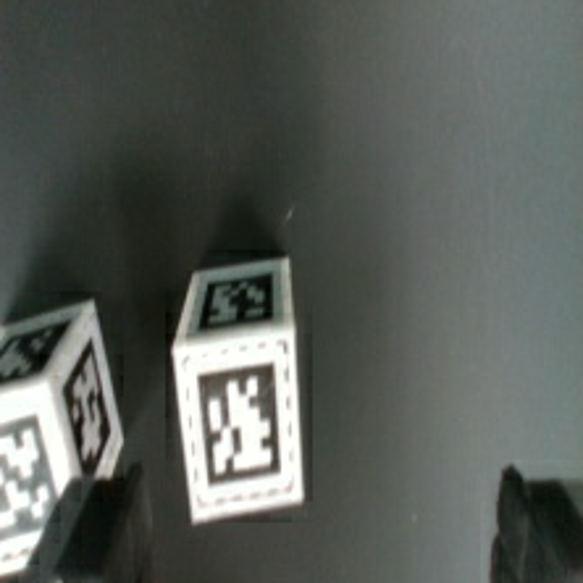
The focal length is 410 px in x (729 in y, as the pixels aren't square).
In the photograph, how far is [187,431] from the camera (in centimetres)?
11.0

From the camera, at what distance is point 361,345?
14.1 centimetres

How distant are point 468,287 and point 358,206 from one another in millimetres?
42

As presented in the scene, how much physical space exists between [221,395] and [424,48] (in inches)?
3.19

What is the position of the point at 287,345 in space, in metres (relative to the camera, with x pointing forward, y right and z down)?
(0.106, -0.001, 0.008)

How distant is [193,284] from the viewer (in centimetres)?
12.7

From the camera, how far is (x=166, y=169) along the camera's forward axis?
0.125 m

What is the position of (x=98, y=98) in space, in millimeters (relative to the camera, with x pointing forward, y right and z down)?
(120, -55, -31)

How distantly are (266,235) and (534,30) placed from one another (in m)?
0.088

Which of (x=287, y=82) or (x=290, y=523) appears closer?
(x=287, y=82)

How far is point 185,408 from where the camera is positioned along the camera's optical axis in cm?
10.8

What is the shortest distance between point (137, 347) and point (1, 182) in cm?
4.7

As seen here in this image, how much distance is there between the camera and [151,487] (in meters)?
0.148

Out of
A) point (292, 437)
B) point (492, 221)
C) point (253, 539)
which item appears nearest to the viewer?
point (292, 437)

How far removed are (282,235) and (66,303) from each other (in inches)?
2.71

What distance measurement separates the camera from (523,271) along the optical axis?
13.9 cm

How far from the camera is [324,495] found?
15.3 cm

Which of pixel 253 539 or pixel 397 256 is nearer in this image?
pixel 397 256

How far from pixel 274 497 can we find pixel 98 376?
6.1 centimetres

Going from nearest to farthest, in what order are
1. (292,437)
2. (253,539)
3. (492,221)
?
(292,437)
(492,221)
(253,539)

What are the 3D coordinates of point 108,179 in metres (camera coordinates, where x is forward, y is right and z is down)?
(0.125, -0.054, -0.019)

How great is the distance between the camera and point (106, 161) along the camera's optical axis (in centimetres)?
12.3

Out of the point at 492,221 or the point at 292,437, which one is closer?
the point at 292,437
